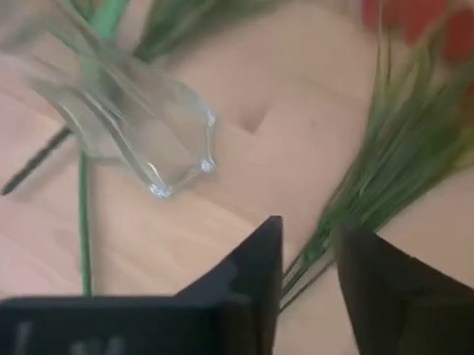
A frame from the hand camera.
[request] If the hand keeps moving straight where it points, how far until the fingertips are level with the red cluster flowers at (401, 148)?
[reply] ~73mm
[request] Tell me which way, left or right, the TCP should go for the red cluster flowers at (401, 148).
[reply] right
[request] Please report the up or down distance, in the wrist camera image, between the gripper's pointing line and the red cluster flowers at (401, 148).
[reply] 8mm up
